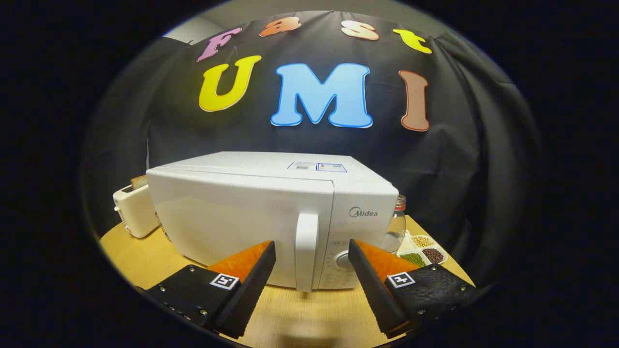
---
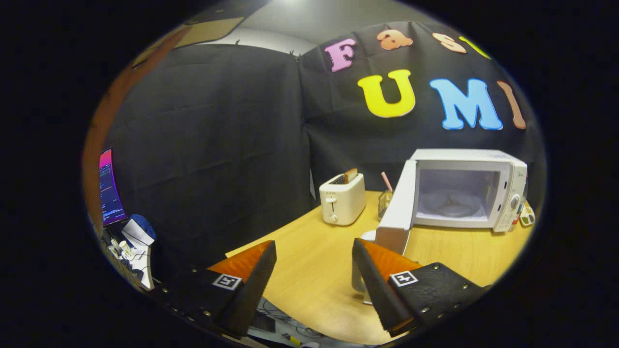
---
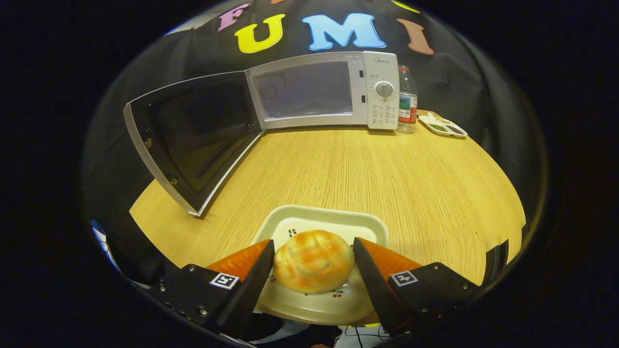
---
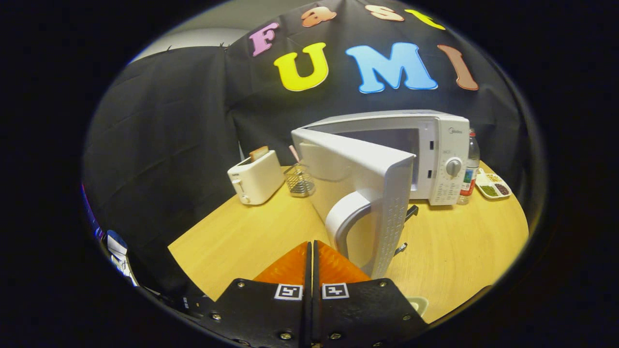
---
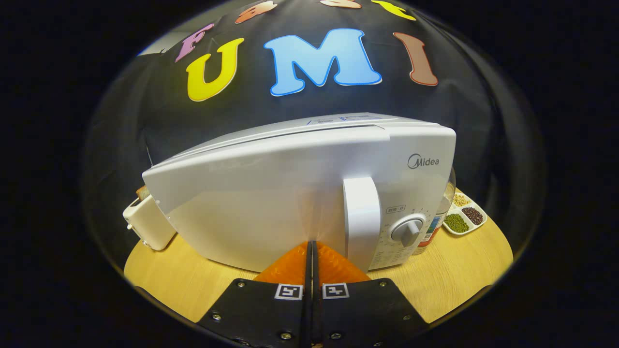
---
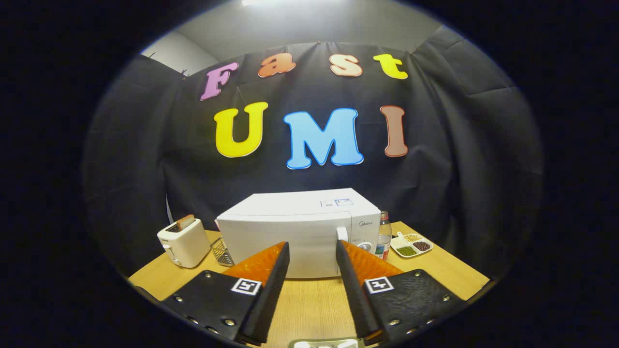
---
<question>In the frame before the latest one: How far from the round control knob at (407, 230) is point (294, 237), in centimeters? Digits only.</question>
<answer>11</answer>
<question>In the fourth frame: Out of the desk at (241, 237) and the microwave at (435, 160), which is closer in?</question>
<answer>microwave</answer>
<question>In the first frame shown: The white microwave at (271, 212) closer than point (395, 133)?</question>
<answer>Yes</answer>
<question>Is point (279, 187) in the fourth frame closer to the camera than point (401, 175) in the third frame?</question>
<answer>No</answer>
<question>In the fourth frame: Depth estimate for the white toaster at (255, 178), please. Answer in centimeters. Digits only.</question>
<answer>50</answer>
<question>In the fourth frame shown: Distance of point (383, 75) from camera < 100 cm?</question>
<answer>Yes</answer>
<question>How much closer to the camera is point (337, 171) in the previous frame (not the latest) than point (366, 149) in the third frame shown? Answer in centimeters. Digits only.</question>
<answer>21</answer>
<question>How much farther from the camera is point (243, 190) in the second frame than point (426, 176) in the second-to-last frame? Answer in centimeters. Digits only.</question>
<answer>66</answer>
